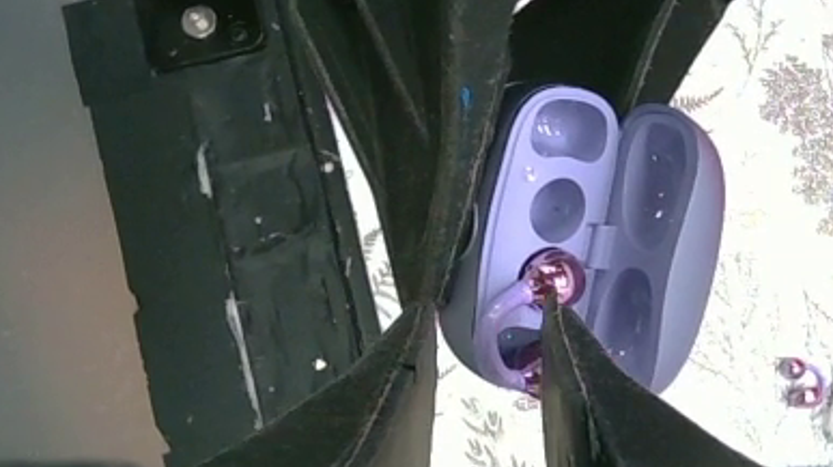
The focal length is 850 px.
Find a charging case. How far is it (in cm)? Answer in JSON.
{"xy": [627, 196], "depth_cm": 16.4}
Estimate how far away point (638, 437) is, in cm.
8.7
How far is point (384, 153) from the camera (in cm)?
17.9
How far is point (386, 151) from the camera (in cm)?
17.8
